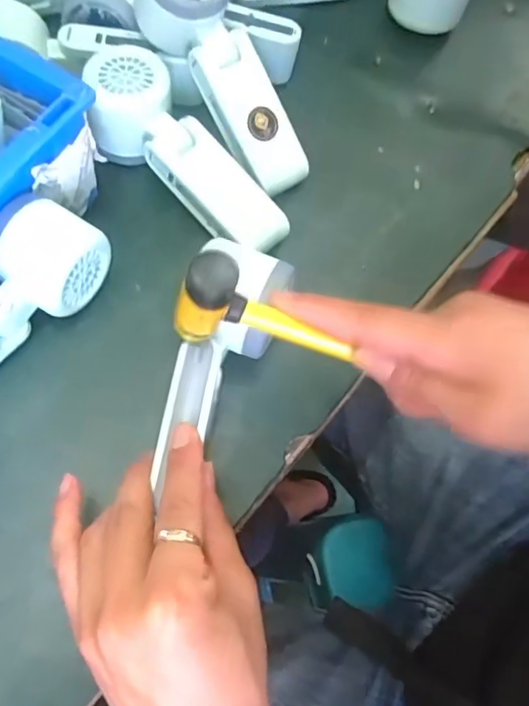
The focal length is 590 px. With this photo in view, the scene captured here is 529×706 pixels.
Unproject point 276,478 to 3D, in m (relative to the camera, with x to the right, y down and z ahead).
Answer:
(0.005, 0.075, 0.343)

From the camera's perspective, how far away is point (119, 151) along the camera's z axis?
40.4 cm

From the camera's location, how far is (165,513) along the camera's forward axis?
10.23 inches

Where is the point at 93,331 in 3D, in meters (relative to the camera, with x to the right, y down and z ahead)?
(-0.111, -0.012, 0.365)

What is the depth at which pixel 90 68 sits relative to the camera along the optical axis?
0.387m

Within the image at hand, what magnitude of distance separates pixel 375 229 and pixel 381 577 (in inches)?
14.86

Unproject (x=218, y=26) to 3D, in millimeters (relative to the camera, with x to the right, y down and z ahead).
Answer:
(-33, -207, 384)

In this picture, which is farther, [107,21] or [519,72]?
[519,72]

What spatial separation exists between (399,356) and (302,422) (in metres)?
0.092

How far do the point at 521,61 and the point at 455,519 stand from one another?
0.373 metres

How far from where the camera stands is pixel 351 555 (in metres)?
0.625

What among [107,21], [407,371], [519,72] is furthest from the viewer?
[519,72]

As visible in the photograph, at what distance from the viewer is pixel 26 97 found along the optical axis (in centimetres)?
35.0

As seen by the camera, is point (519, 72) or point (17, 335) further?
point (519, 72)

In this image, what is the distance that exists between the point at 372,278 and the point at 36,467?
9.68 inches

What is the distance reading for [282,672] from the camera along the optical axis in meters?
0.470

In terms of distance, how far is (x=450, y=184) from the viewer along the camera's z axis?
17.46 inches

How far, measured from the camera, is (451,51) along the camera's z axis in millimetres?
496

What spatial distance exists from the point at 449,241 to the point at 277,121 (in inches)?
5.66

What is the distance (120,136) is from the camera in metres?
0.397

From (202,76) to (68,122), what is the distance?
10.4cm

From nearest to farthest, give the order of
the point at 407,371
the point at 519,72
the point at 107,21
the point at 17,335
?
the point at 407,371
the point at 17,335
the point at 107,21
the point at 519,72
